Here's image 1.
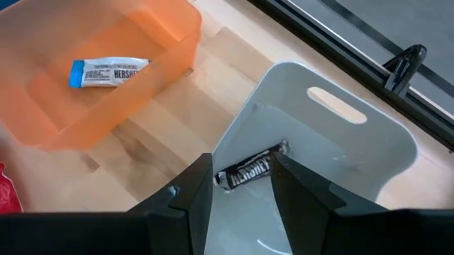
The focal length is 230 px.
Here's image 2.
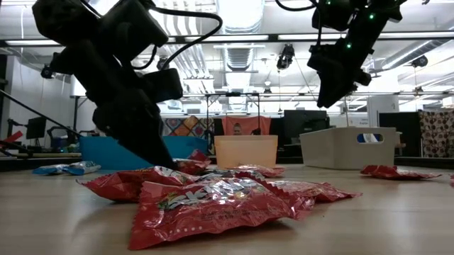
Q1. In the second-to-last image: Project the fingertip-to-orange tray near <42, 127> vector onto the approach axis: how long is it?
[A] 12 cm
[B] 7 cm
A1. A

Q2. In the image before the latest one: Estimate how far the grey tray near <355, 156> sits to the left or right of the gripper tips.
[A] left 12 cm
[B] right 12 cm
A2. B

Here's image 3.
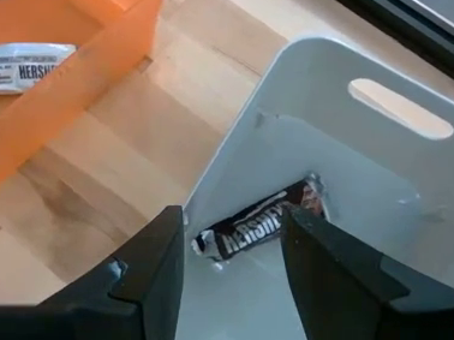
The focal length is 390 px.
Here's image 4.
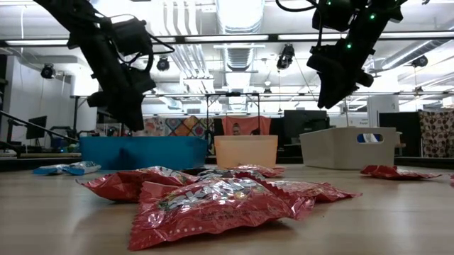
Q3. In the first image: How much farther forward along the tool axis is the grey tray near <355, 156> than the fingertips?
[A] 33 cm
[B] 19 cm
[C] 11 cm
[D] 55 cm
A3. C

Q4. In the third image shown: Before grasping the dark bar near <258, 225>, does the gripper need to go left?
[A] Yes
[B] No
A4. B

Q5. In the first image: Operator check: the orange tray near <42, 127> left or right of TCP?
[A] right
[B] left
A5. B

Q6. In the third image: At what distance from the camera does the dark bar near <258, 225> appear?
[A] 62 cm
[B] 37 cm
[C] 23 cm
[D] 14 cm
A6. C

